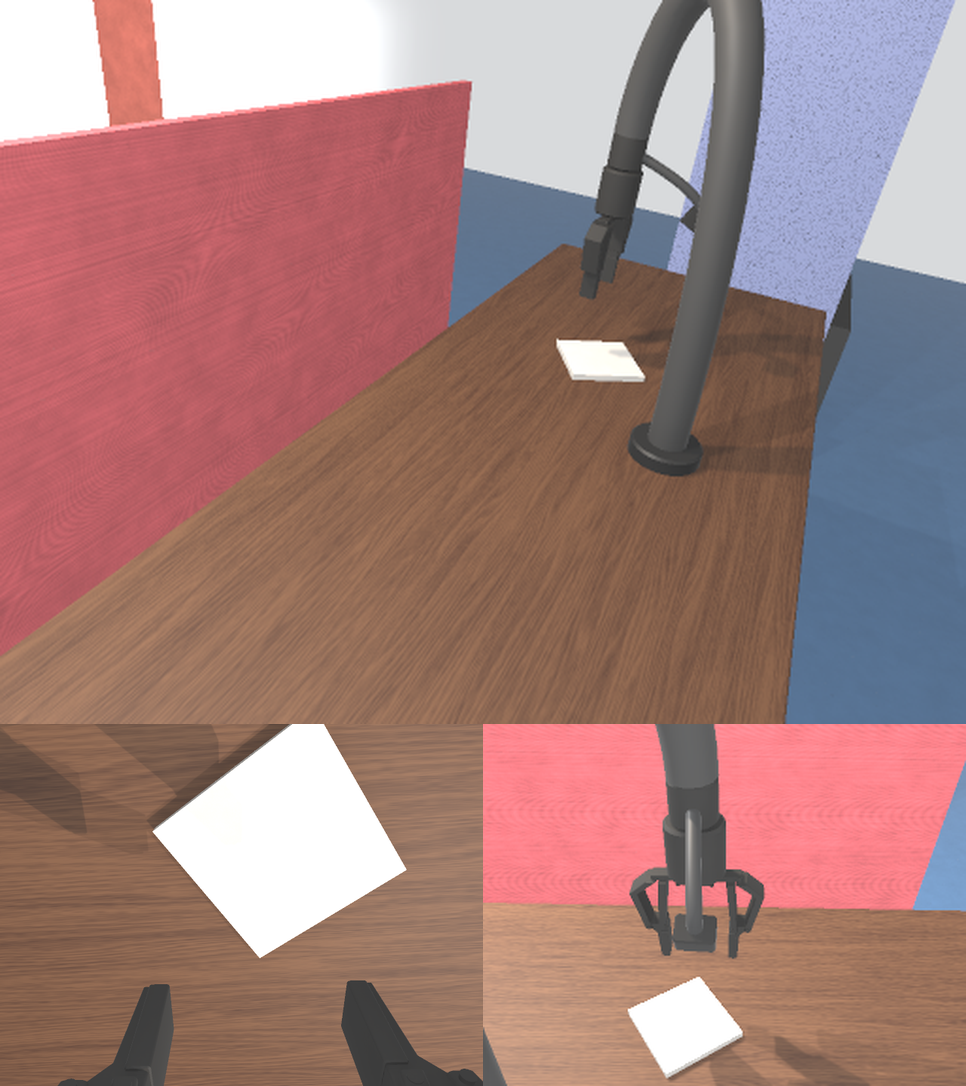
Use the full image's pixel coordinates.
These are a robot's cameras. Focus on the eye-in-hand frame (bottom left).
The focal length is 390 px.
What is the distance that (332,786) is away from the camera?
0.703 ft

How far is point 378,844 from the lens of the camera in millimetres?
229

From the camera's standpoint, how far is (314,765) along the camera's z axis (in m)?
0.209

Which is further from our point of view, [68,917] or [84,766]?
[68,917]

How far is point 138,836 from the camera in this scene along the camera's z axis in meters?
0.234

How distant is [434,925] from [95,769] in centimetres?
23.6

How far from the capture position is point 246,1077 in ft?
1.080

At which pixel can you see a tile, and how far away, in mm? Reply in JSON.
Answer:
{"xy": [282, 838], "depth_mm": 227}

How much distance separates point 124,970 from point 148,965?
1.8 centimetres

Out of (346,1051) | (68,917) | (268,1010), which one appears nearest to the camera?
(68,917)

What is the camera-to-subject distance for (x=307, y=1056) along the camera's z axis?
319 mm

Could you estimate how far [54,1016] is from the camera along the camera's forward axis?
296 mm

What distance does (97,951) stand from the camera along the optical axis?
271 mm

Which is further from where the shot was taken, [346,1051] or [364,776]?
[346,1051]

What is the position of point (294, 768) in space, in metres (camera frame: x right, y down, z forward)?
(0.029, -0.074, 0.209)

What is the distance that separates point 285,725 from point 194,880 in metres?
0.101

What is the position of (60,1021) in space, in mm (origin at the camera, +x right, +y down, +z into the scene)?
(-140, 90, 299)
